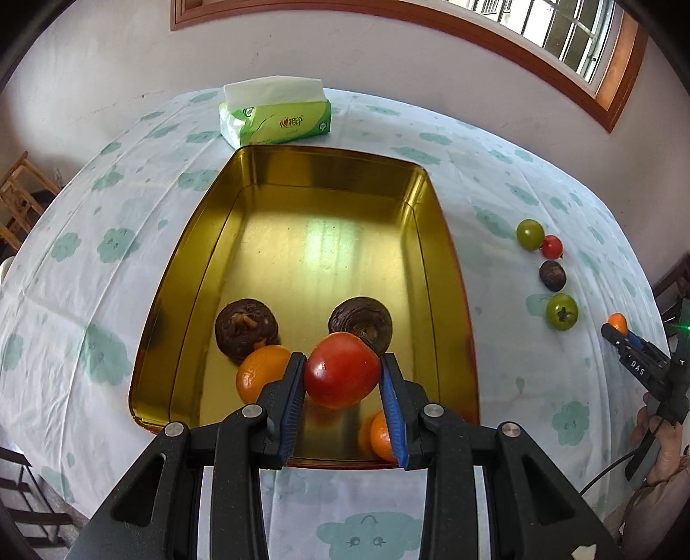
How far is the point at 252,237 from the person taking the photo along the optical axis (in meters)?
0.210

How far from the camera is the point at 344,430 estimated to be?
0.471 ft

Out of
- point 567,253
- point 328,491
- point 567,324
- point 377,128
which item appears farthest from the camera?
point 377,128

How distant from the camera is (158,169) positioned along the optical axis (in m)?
0.257

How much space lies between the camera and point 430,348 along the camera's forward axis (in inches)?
7.08

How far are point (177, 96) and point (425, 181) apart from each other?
66.3 centimetres

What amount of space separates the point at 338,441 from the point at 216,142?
378mm

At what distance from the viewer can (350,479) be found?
12.9 centimetres

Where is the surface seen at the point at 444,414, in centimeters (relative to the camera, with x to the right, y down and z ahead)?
(3.2, 3.9, 7.4)

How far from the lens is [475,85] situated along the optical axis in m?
0.527

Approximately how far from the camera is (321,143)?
1.028 feet

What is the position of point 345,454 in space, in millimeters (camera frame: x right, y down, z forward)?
(1, 95, 136)

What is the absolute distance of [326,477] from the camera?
12.8 centimetres

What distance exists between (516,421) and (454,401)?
3.11 inches

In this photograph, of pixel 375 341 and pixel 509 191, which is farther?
pixel 509 191

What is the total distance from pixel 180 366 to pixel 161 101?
1.069 meters

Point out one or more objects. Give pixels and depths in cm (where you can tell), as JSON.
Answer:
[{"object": "green tissue pack", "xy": [276, 114], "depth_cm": 26.0}, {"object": "wooden chair", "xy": [22, 198]}, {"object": "red tomato", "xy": [343, 371], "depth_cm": 10.0}, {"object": "gold tin", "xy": [324, 172], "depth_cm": 23.6}]

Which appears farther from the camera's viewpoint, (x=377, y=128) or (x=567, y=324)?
(x=377, y=128)
